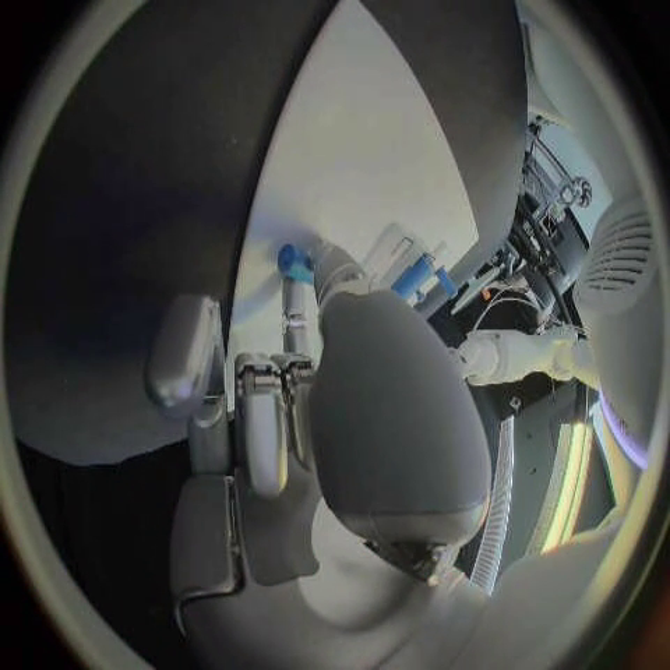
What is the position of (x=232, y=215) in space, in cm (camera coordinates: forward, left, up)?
(7.6, 4.7, 4.6)

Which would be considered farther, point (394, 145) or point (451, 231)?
point (451, 231)

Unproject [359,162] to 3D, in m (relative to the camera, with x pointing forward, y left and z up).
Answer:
(0.085, -0.016, 0.075)

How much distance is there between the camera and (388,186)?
10.7 centimetres

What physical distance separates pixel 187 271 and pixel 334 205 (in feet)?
0.29

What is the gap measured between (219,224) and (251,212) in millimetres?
16

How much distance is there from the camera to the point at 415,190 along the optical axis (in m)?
0.12

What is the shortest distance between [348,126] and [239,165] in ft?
0.17

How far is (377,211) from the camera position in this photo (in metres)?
0.12

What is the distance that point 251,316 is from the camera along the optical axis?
140 mm

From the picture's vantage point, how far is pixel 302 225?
0.334 ft

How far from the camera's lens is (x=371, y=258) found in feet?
0.55

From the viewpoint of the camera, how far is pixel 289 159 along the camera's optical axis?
0.07m

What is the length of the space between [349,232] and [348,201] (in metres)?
0.02

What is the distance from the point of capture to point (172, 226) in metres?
0.06

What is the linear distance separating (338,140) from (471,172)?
15.3 cm

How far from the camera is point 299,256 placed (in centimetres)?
10.9

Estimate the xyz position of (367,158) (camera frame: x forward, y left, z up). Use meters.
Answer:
(0.084, -0.020, 0.077)

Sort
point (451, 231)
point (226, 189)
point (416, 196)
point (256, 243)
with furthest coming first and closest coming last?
point (451, 231) > point (416, 196) > point (256, 243) > point (226, 189)

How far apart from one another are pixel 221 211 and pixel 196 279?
0.04 m

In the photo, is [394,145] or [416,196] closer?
[394,145]

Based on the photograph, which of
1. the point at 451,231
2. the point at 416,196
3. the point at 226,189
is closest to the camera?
the point at 226,189

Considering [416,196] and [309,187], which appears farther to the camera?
[416,196]
